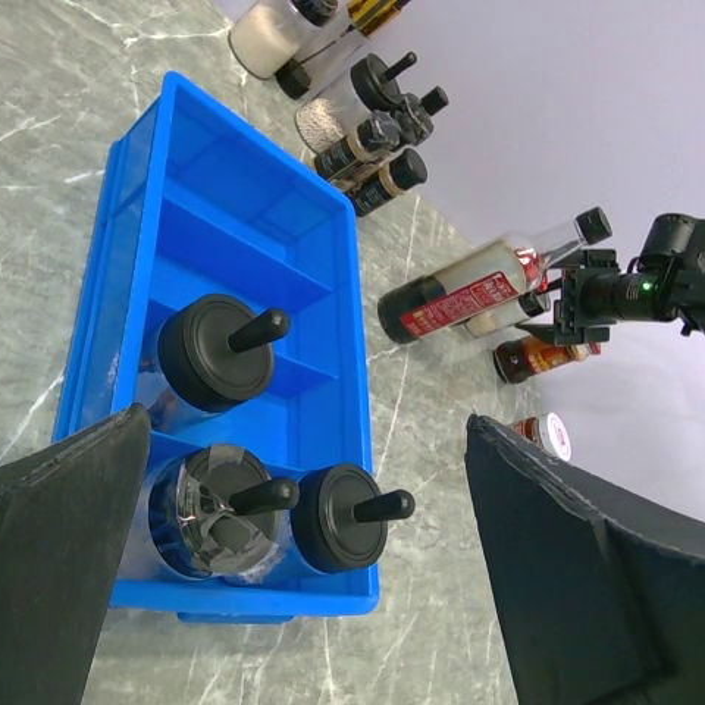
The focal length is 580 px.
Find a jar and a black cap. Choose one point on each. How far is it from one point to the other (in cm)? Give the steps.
Jar: pixel (364, 88), depth ~ 61.2 cm
Black cap: pixel (341, 514), depth ~ 33.2 cm
Gap in the image plane ~ 37.9 cm
Depth gap = 61.2 - 33.2 = 28.0 cm
Straight-line distance = sqrt(gap in the image plane**2 + depth gap**2) = sqrt(37.9**2 + 28.0**2) = 47.1 cm
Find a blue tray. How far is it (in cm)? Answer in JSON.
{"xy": [191, 226], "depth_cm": 41.9}
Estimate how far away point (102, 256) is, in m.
0.376
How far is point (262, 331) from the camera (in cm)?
29.0
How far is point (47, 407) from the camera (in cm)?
34.3
